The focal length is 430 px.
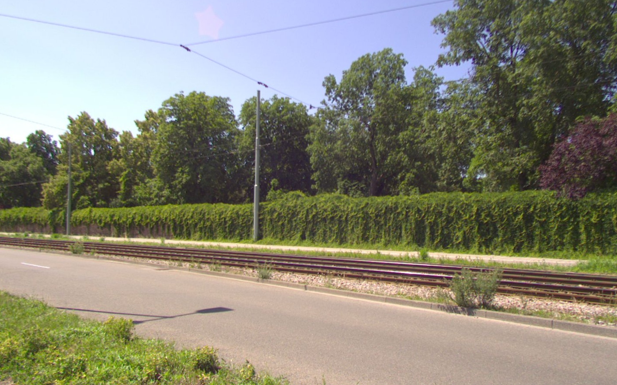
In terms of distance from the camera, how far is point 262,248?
2340cm

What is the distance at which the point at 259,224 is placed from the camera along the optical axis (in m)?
30.1

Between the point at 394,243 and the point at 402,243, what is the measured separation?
1.47 feet

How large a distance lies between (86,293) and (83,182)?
49051 millimetres

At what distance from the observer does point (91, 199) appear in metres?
52.2

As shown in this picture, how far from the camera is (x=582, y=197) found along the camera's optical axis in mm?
18120

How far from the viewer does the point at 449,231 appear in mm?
21579

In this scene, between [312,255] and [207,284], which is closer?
[207,284]

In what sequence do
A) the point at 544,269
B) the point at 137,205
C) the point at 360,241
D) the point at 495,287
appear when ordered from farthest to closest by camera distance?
the point at 137,205 > the point at 360,241 > the point at 544,269 > the point at 495,287

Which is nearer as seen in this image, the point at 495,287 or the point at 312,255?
the point at 495,287

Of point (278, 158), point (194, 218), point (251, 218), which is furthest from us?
point (278, 158)

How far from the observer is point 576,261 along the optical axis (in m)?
16.8

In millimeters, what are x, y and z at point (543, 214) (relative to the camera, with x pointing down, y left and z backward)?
(935, -10241, -18921)

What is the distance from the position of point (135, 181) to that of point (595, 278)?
177ft

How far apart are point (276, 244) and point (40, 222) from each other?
42939mm

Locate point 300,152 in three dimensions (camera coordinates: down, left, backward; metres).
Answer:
(-3.89, 0.82, -43.49)

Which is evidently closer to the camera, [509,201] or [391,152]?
[509,201]

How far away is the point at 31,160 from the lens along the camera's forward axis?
7286 cm

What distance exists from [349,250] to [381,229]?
212 centimetres

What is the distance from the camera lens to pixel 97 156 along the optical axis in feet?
185

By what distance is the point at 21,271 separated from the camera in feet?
45.6

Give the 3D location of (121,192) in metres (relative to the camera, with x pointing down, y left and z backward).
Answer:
(0.04, 20.22, -46.94)

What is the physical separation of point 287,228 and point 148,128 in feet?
112
